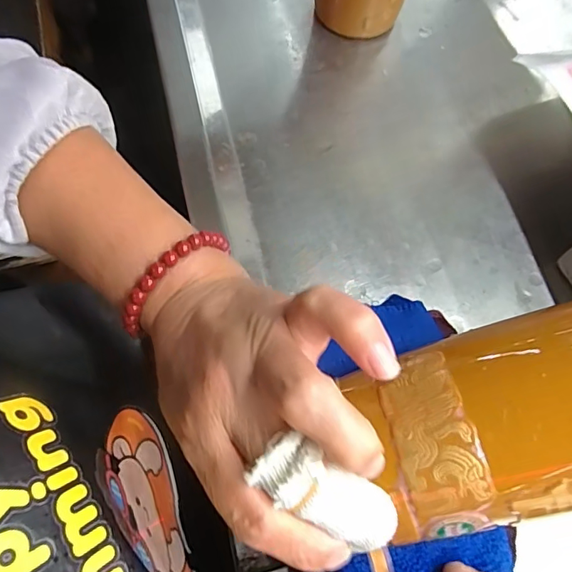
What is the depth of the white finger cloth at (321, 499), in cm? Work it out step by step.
Edges: (262, 454), (391, 540)
Real size ≈ 5.5 cm
Size in the image = √((391 - 262)² + (540 - 454)²) = 155 px
Focal length ≈ 490 px
Depth = focal length × real size / size in the image = 490 × 5.5 / 155 = 17.4 cm
